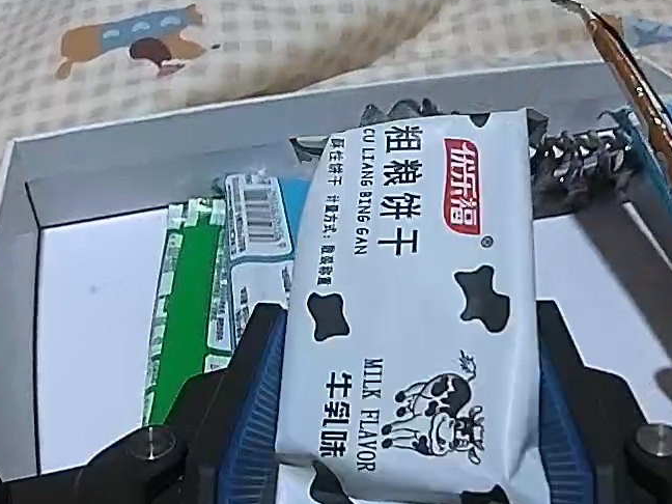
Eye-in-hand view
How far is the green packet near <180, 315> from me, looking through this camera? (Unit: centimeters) approx. 16.1cm
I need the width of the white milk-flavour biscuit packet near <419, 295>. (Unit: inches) approx. 1.7in
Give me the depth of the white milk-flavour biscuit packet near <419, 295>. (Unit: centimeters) approx. 10.8cm
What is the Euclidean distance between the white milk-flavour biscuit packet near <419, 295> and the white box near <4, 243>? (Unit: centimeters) approx. 12.2cm
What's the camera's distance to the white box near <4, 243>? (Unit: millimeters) approx. 153mm
